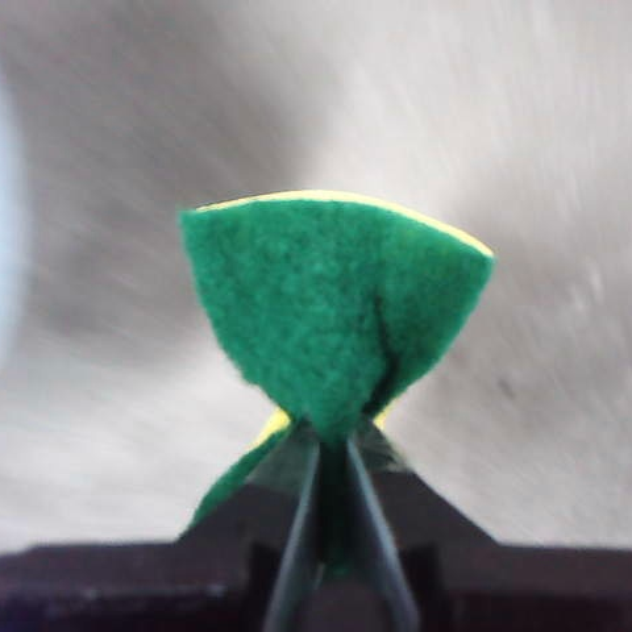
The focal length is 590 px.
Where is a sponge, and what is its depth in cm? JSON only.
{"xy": [336, 295], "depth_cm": 12.5}
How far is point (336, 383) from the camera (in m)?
0.122
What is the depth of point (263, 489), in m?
0.095
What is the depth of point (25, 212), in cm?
27.7
